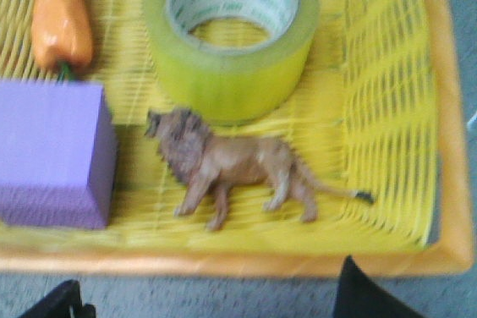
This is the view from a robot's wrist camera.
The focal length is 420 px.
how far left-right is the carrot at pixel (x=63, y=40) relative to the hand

9.7 cm left or so.

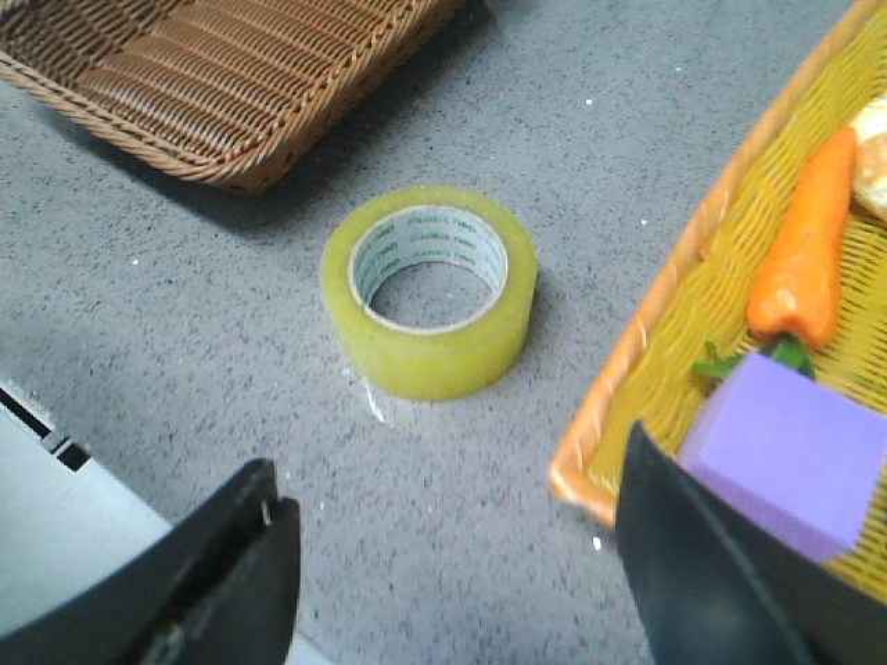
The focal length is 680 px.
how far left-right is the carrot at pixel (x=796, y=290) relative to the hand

16.8 cm right or so.

